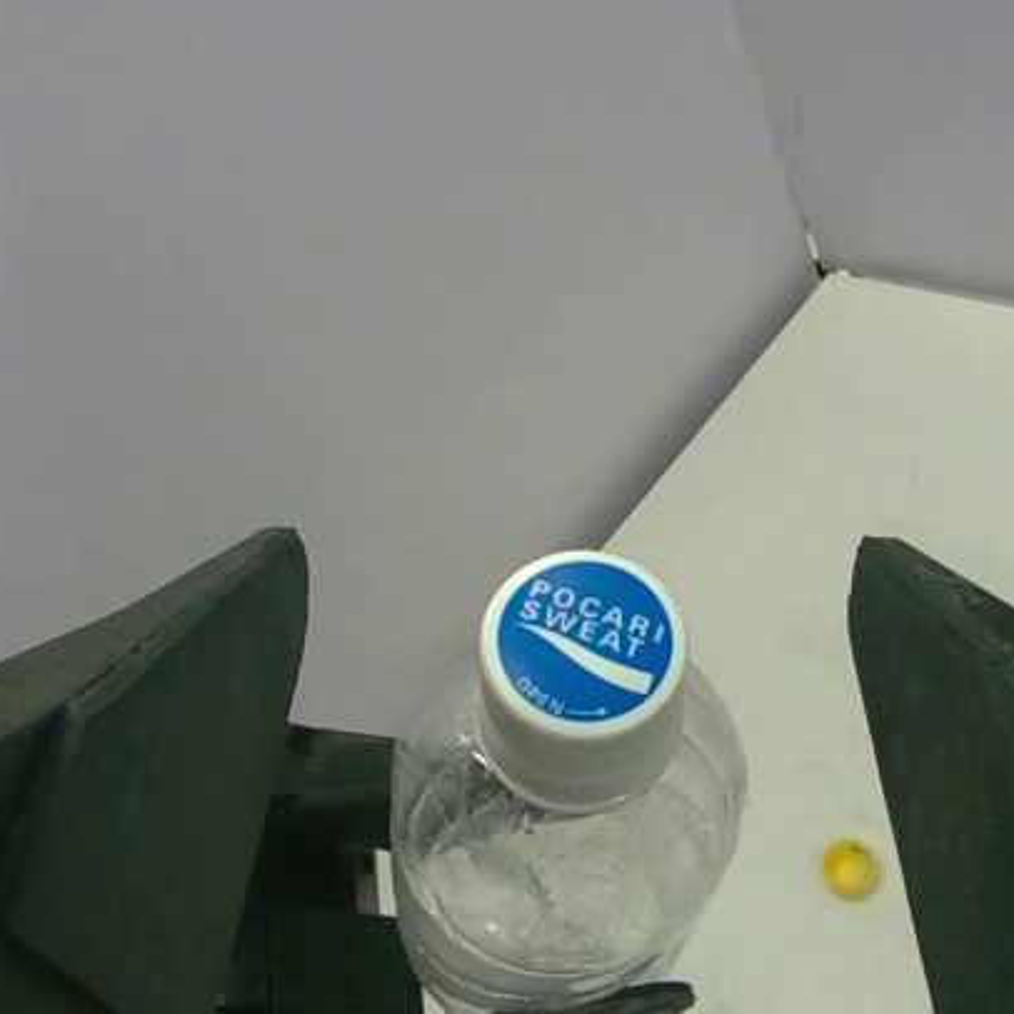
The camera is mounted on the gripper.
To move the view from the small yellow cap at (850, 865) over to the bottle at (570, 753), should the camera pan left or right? left
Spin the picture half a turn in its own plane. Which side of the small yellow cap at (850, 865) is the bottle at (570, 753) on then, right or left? right
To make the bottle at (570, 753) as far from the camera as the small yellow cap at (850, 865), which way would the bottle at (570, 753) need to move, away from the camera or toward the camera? away from the camera
